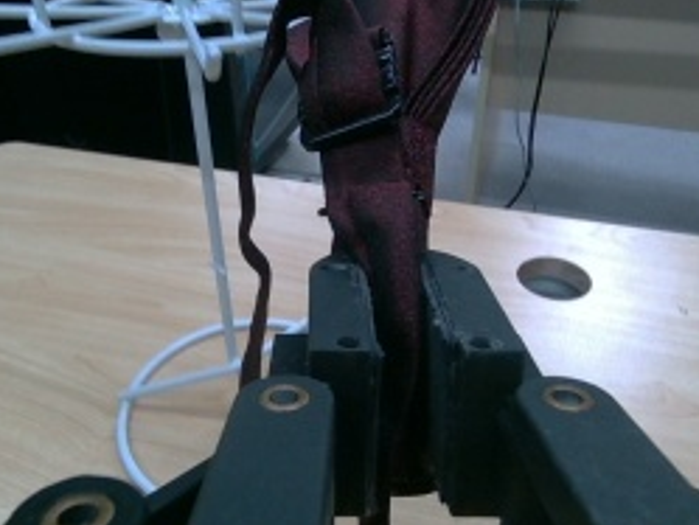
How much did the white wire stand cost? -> I can't tell its price from the photo.
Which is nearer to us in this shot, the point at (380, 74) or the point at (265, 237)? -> The point at (380, 74) is nearer.
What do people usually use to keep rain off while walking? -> An umbrella or raincoat.
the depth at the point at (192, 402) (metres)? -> Approximately 0.331 metres.
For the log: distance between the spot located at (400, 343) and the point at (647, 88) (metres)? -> Estimated: 1.541 metres.
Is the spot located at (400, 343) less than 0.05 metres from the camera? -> nope
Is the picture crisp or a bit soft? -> A bit soft and grainy.
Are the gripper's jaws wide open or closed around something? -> The jaws are mostly closed, with dark reddish material between them.
